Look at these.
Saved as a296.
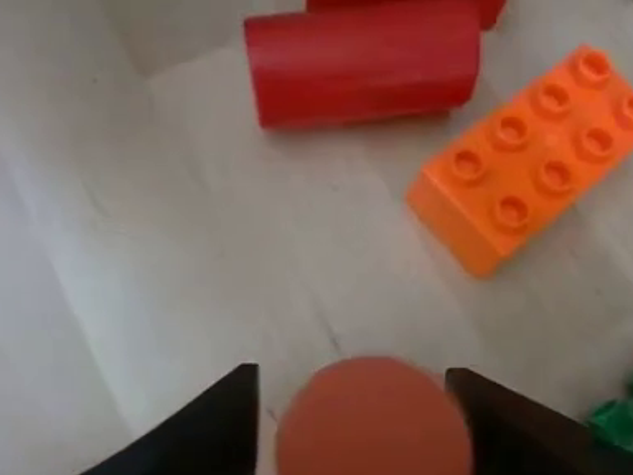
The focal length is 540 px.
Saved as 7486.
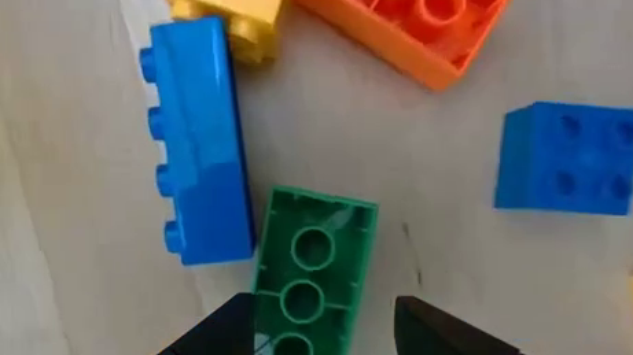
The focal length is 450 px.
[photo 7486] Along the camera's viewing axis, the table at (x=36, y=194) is 6 inches out.
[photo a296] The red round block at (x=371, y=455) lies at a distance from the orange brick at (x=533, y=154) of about 4 inches.
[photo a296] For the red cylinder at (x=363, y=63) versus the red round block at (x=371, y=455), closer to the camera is the red round block.
